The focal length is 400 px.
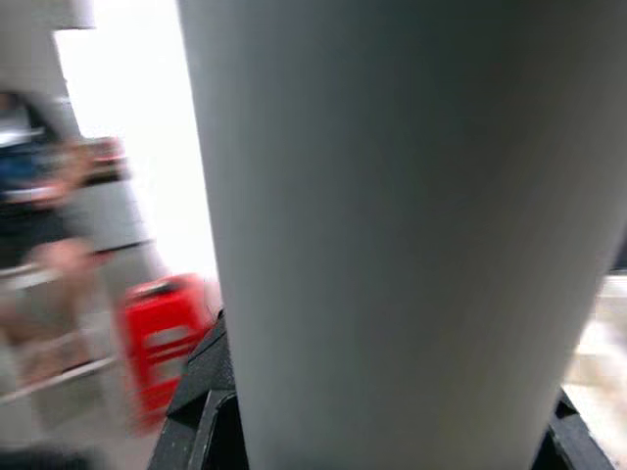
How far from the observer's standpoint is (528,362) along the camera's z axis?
53mm

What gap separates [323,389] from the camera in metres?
0.055

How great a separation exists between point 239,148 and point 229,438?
0.153 feet

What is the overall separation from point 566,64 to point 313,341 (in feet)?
0.138

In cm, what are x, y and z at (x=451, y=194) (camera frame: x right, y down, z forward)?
(1.5, -0.4, 4.2)

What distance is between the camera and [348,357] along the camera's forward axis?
52 mm

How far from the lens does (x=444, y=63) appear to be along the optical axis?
3.8 cm

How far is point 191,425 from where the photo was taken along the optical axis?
63 millimetres

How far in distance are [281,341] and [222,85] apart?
3.4 cm

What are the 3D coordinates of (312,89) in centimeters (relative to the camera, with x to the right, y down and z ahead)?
(0.0, -1.5, 4.1)

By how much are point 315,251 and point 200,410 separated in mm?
37

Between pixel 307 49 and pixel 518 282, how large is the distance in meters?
0.035

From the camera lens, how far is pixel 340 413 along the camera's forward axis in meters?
0.057

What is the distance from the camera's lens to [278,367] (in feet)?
0.187

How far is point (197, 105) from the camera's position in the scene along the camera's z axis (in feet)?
0.170

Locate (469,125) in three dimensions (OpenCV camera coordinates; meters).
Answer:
(0.016, -0.011, 0.040)

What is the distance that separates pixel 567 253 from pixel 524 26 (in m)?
0.026

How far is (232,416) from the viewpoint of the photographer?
2.56 inches
